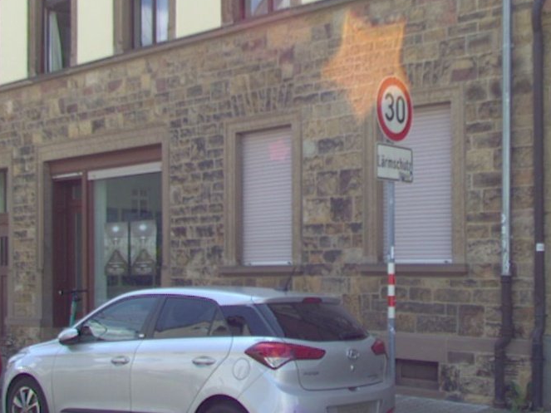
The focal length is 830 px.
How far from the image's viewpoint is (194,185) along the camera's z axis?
473 inches

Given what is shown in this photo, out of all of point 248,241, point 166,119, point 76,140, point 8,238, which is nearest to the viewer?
point 248,241

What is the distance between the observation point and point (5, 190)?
17149mm

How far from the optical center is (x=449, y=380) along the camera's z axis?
30.1ft

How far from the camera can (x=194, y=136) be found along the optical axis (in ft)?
39.5

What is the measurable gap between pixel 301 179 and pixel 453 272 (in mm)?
2493

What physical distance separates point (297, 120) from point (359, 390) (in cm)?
510

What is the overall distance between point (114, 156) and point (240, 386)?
7.98 meters

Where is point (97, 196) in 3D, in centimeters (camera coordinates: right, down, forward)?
(-301, -16, 1413)

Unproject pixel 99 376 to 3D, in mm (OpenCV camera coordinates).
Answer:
(-1503, 1408, 7013)

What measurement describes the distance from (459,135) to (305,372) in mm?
4363

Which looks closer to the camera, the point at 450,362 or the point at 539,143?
the point at 539,143

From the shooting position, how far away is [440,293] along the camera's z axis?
945 centimetres

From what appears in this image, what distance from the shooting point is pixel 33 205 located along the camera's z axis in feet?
47.3

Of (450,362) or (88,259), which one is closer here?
(450,362)

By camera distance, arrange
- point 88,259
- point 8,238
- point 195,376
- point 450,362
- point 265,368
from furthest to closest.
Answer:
point 88,259 → point 8,238 → point 450,362 → point 195,376 → point 265,368

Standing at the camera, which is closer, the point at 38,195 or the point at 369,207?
the point at 369,207

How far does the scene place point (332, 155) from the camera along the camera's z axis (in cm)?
1049

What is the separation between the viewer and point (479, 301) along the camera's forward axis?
29.8ft

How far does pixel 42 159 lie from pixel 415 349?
7.83 m

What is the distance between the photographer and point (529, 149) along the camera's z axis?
28.9ft

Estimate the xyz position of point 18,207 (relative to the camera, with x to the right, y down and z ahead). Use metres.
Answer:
(-4.56, 0.03, 14.77)

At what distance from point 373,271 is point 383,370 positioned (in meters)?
3.12
